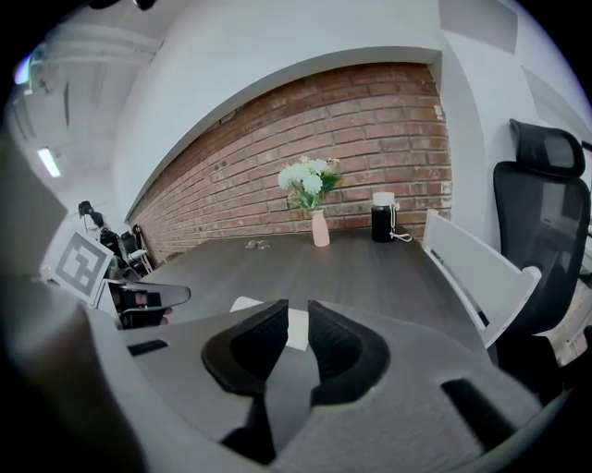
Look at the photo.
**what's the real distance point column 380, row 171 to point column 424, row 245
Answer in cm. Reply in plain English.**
Going straight from point column 380, row 171 to point column 424, row 245 covers 30.9 cm.

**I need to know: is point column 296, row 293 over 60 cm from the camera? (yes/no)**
no

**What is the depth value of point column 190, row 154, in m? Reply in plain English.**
Point column 190, row 154 is at a depth of 0.747 m.

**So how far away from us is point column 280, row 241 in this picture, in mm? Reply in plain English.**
The camera is separated from point column 280, row 241 by 622 mm.

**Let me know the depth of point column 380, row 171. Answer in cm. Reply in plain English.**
Seen from the camera, point column 380, row 171 lies at a depth of 46.3 cm.

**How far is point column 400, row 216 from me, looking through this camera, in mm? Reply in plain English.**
The distance from the camera to point column 400, row 216 is 493 mm.

